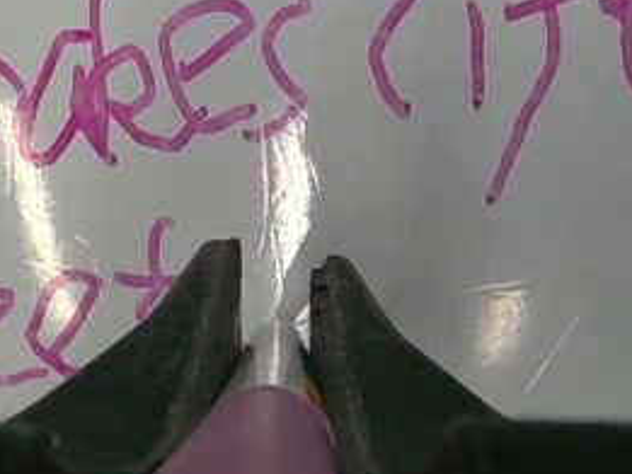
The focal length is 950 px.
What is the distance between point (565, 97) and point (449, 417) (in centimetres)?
10.8

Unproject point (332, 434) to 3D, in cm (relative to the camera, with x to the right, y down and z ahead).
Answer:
(0.1, 1.7, 8.6)

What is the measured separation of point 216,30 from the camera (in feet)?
0.607

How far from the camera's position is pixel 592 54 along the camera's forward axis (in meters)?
0.175

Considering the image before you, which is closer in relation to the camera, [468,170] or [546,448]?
[546,448]

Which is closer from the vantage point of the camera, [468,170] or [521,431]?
[521,431]

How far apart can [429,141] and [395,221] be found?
18mm

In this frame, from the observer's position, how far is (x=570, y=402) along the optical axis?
199 mm

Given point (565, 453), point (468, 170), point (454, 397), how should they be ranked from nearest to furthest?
point (565, 453) → point (454, 397) → point (468, 170)

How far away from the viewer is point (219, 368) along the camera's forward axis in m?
0.105

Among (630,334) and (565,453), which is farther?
(630,334)

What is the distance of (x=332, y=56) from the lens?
0.601 feet

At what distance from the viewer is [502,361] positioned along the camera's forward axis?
198 mm

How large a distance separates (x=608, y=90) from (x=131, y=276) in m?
0.106

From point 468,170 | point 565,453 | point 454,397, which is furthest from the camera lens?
point 468,170

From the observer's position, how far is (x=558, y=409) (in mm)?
200

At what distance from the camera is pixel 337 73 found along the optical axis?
0.184 meters

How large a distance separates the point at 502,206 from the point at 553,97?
0.077 ft

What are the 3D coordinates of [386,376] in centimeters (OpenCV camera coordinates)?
(0.7, 1.4, 9.6)

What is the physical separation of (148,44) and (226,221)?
0.130ft

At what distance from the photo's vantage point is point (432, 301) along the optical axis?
19.6cm

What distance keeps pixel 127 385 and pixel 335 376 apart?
0.021m

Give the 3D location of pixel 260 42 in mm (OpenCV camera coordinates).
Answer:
(-11, -38, 185)
